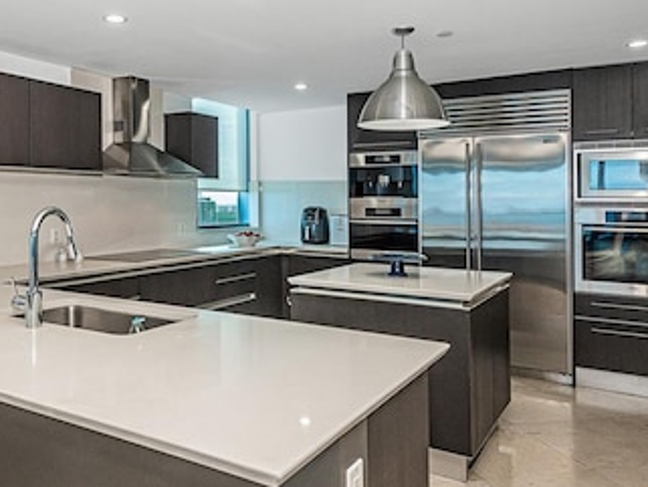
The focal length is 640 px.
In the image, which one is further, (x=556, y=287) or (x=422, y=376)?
(x=556, y=287)

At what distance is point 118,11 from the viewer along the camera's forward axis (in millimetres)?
2953

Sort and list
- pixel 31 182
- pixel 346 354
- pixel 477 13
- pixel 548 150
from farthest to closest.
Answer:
pixel 548 150, pixel 31 182, pixel 477 13, pixel 346 354

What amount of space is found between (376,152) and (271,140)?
1.42 meters

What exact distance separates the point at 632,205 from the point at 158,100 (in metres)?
3.55

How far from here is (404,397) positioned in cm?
191

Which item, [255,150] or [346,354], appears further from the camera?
[255,150]

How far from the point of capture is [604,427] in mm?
4116

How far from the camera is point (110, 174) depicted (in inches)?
174

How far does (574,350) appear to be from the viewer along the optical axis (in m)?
4.95

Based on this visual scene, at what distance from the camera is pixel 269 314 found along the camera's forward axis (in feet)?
17.9

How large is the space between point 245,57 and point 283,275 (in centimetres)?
216

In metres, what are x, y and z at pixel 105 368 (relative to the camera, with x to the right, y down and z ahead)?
(-0.56, 0.32, 1.59)

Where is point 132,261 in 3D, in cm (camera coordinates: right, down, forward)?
(-127, 12, 407)

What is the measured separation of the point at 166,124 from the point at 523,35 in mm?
2787

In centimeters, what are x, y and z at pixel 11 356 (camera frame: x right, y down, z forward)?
(-87, 32, 167)

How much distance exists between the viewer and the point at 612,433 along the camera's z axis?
4019 millimetres

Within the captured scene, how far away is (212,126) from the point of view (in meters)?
5.49

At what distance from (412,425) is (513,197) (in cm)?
336

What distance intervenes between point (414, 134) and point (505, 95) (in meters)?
0.74

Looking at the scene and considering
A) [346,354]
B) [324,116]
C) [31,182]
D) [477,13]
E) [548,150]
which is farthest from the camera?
[324,116]

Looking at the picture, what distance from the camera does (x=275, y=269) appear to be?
5.52 m

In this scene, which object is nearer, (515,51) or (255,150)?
(515,51)
